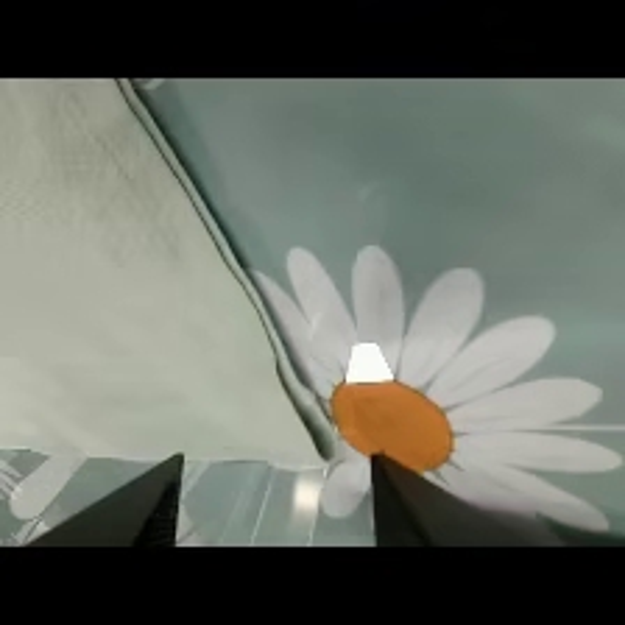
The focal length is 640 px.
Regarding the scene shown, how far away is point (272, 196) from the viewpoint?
16.8 centimetres

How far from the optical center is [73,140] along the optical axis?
0.620 ft

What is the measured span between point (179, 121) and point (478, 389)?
0.11 m

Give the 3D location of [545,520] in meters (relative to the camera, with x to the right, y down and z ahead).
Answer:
(0.088, 0.056, 0.207)

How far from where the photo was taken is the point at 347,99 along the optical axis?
0.466 feet

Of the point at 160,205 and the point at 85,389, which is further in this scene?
the point at 85,389

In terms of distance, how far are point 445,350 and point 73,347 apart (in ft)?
0.51

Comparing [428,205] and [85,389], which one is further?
[85,389]

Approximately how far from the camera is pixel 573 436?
0.18m

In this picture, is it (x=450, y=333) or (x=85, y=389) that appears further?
(x=85, y=389)

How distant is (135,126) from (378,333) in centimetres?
8.8

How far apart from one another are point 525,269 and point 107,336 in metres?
0.16

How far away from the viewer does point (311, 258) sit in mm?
175

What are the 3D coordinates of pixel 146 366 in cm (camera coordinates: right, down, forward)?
(-4.8, 0.7, 24.7)

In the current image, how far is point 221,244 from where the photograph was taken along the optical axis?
18.7 centimetres

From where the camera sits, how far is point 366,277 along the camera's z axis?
0.559 feet

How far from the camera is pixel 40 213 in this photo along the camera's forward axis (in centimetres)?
21.7

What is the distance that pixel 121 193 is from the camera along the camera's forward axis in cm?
19.4

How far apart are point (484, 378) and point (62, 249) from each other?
0.15 m

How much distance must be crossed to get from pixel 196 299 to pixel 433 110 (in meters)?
0.10

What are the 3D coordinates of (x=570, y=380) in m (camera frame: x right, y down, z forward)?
(0.077, 0.009, 0.164)
